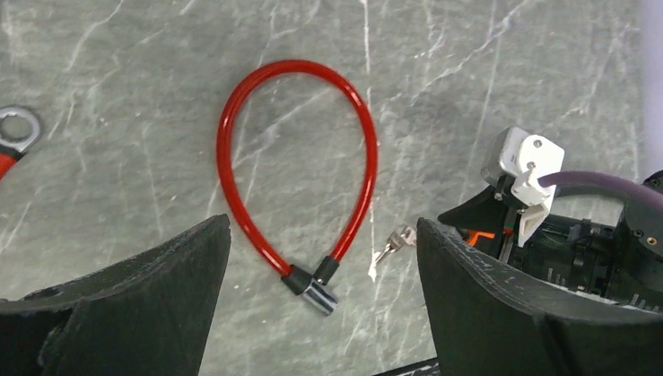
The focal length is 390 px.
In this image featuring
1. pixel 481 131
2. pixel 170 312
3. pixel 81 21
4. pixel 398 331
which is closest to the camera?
pixel 170 312

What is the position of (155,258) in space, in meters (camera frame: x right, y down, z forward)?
(-0.044, 0.018, 0.099)

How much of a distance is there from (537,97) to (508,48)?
8.7cm

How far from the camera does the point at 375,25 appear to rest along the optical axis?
1.415 feet

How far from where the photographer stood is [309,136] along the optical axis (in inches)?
15.53

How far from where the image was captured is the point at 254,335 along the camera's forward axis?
1.206 feet

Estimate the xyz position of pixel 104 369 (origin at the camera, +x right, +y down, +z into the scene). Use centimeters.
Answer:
(-4.2, 3.3, 7.2)

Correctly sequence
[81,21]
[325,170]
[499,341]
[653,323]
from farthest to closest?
[325,170] > [81,21] > [499,341] > [653,323]

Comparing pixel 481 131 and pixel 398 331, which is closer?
pixel 398 331

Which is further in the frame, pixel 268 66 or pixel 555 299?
pixel 268 66

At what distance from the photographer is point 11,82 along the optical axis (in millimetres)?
287

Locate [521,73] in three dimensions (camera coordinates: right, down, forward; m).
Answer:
(0.272, -0.164, 0.542)

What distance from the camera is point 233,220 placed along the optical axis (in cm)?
35.9

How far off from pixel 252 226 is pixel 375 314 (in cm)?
17.4

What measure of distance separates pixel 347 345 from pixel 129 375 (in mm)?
360

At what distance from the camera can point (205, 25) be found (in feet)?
1.145

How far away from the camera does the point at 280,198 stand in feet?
1.246

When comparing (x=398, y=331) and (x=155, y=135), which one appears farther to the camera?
(x=398, y=331)

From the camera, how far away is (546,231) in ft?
0.993

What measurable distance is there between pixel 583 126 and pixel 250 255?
562mm

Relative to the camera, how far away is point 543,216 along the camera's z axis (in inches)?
10.78

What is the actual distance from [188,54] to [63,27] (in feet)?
0.307

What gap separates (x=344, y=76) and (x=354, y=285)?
8.81 inches
